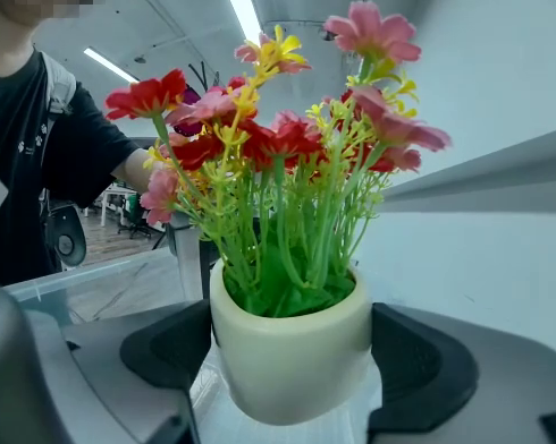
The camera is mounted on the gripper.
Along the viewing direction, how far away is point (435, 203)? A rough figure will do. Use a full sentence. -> Relative to the camera, point (435, 203) sits at a depth of 77 cm.
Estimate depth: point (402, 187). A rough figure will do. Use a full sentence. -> Along the camera's viewing axis, point (402, 187) is 105 cm out.
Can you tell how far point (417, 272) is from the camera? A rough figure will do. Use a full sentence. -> Point (417, 272) sits 81 cm from the camera.
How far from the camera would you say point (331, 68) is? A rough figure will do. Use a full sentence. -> Looking through the camera, point (331, 68) is about 194 cm away.
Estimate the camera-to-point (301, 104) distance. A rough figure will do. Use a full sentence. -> Point (301, 104) lies at roughly 282 cm from the camera.
